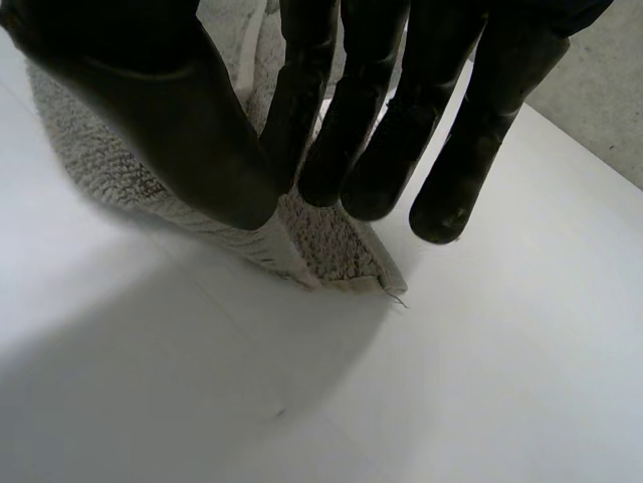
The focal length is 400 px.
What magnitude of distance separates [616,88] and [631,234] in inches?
9.04

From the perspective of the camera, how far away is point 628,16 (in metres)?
0.442

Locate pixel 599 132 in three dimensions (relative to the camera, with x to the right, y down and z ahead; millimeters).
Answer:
(359, -135, 500)

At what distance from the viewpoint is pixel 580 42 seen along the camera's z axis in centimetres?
47.4

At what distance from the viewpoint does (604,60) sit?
468mm

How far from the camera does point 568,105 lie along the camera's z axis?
1.662 feet

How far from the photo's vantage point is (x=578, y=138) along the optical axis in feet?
1.690

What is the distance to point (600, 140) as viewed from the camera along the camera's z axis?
19.79 inches

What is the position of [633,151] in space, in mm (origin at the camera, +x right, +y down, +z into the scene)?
(393, -108, 489)

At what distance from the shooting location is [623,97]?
0.473 meters

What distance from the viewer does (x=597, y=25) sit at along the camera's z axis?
18.09 inches

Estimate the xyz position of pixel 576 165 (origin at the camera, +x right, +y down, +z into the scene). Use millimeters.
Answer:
(285, -80, 433)

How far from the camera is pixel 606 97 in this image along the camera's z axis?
18.97 inches
